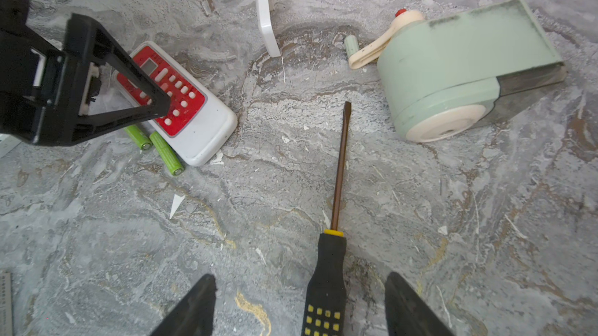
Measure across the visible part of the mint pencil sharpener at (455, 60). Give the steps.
True span ~ 6.6 cm
Edge pixels: (443, 17), (474, 126)
Span in the image = sqrt((474 - 443)**2 + (126 - 17)**2) = 113 px
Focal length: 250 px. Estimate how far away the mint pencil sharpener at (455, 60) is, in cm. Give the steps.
Depth = focal length * true span / span in the image = 250 * 6.6 / 113 = 14.6 cm
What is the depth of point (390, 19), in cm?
22.4
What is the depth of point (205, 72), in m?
0.240
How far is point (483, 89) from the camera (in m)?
0.136
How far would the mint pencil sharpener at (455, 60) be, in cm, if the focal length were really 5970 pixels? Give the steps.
Depth = focal length * true span / span in the image = 5970 * 6.6 / 113 = 348.7 cm
